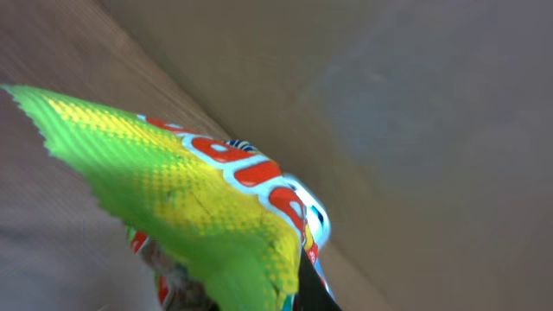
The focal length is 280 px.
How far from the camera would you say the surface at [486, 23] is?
approx. 223 mm
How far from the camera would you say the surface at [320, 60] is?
approx. 309 mm
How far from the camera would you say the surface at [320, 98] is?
approx. 336 mm
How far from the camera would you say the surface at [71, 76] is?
approx. 355 mm
